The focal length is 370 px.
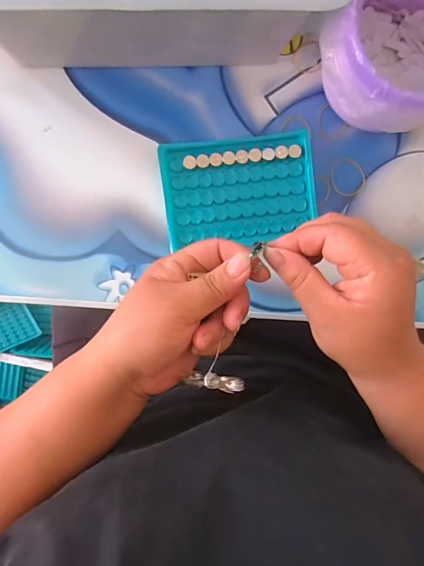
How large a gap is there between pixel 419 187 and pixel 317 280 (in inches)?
7.70

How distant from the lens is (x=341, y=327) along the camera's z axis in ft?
0.722

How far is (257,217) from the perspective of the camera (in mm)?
323

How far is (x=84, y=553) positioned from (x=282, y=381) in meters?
0.186

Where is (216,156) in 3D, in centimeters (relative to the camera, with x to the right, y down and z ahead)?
(0.4, -10.9, 31.5)

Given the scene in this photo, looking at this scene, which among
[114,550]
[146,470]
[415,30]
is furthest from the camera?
[415,30]

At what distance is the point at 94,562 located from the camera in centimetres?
16.4

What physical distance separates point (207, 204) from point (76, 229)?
0.117 meters

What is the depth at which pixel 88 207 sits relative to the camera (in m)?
0.320

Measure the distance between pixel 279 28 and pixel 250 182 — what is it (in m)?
0.129

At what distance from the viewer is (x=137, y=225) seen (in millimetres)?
318

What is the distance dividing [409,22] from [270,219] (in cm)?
19.1

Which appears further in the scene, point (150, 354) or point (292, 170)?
point (292, 170)

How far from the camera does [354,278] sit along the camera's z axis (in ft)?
0.687

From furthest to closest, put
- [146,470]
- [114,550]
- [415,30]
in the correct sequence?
[415,30], [146,470], [114,550]

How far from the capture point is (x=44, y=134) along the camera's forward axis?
12.37 inches

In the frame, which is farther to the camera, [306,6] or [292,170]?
[292,170]

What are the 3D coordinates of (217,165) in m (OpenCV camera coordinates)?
(0.005, -0.102, 0.317)

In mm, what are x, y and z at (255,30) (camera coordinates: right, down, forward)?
(37, -212, 308)

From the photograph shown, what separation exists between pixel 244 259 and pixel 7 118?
9.66 inches

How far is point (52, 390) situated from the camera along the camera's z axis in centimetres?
22.9

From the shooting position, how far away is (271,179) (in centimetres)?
32.3
